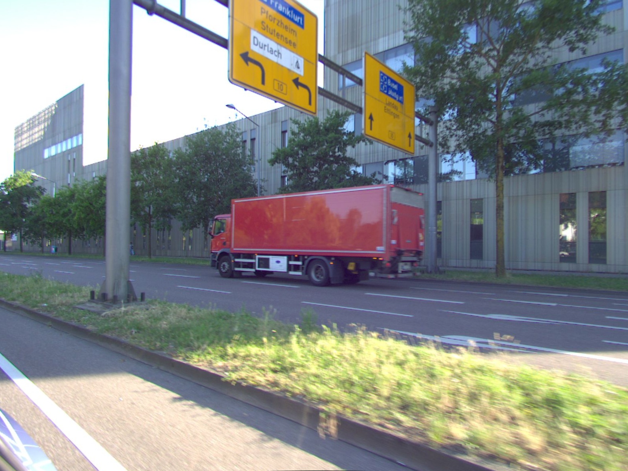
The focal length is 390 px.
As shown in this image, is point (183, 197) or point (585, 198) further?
point (183, 197)

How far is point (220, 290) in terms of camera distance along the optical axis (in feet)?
41.7

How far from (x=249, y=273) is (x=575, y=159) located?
18145mm

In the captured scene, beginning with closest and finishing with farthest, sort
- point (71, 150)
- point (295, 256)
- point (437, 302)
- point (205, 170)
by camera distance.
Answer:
point (437, 302) → point (295, 256) → point (205, 170) → point (71, 150)

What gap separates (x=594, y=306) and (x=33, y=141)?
97.7 meters

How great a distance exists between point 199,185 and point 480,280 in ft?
63.5

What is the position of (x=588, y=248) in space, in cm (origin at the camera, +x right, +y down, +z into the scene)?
(1429, 65, 2010)

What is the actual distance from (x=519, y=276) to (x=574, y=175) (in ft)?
23.0

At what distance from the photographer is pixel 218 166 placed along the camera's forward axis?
29.2 m

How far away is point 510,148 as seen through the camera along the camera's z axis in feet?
61.4

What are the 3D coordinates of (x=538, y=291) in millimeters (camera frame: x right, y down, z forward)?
(8151, 1960, 14048)

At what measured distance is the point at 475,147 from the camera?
20984 mm

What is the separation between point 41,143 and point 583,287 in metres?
91.9

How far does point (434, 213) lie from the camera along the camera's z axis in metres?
12.4

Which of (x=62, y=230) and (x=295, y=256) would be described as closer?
(x=295, y=256)

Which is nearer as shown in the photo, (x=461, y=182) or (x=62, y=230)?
(x=461, y=182)

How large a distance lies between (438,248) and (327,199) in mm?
4089

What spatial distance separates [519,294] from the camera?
12.8 meters

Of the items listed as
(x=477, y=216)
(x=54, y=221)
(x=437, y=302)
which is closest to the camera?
(x=437, y=302)

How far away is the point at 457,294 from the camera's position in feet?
41.2

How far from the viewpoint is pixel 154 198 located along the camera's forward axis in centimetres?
3532

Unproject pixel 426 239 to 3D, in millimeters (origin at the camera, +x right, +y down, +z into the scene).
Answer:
(3425, 109, 11833)

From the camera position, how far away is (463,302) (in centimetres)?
1020
